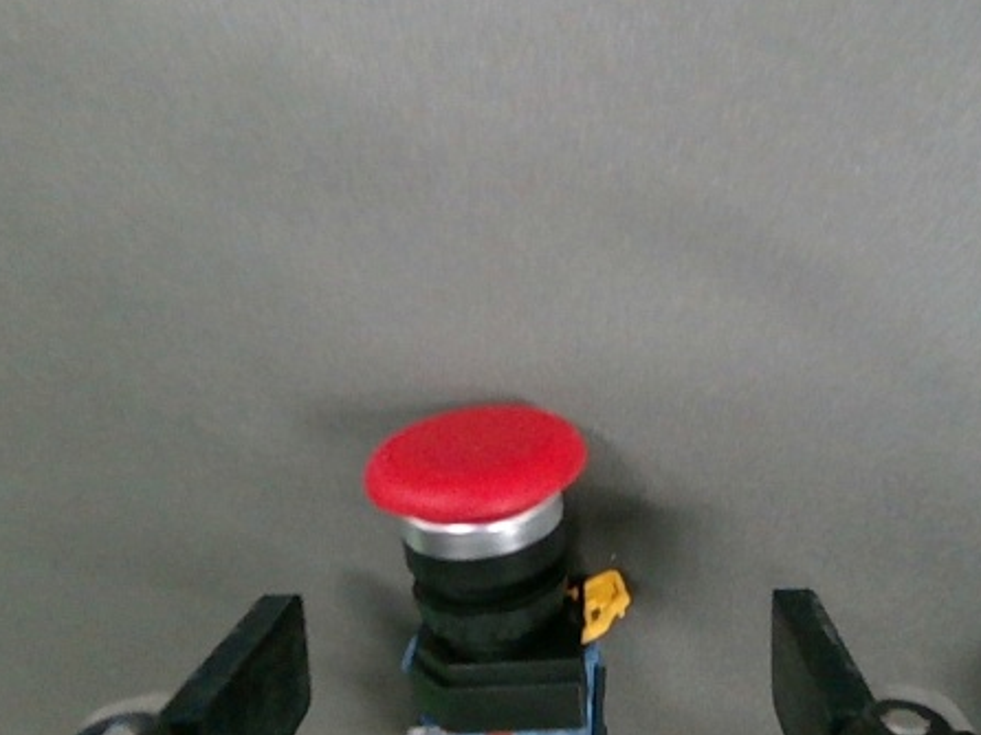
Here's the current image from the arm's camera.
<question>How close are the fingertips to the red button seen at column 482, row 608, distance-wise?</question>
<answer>Approximately 3.1cm.</answer>
